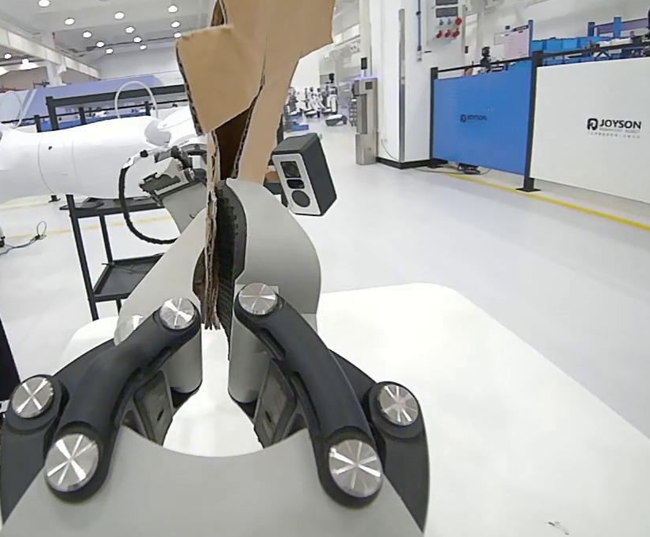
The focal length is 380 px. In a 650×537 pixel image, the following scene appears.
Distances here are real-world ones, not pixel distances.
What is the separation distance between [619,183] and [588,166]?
261 mm

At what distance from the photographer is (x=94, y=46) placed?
4.37 metres

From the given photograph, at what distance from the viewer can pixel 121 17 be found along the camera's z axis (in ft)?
14.74

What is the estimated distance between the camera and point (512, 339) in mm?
538

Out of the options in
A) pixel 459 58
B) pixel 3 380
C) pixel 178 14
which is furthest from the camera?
pixel 178 14

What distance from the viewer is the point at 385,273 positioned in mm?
2228

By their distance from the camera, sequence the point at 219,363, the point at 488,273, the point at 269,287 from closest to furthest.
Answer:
the point at 269,287 < the point at 219,363 < the point at 488,273

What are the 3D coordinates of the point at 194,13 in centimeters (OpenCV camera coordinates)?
(-188.1, -367.5, 482.9)

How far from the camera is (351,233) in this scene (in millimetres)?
2811

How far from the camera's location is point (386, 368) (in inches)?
19.13

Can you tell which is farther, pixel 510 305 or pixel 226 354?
pixel 510 305

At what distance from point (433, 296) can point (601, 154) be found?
321.6cm

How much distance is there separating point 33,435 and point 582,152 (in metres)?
3.87

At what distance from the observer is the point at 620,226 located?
111.22 inches

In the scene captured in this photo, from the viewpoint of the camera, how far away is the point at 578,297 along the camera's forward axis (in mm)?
2013

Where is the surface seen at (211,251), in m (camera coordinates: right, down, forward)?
(-0.037, -0.004, 0.116)

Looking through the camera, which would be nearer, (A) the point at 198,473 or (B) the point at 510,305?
(A) the point at 198,473

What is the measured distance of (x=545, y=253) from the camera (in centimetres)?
246.7

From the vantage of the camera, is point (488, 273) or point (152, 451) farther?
point (488, 273)

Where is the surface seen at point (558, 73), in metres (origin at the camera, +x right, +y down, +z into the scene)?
(1.834, -1.514, 3.200)

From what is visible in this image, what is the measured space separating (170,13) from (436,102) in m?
3.91

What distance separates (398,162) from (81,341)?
420.3cm

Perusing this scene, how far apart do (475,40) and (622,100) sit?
239.5 cm
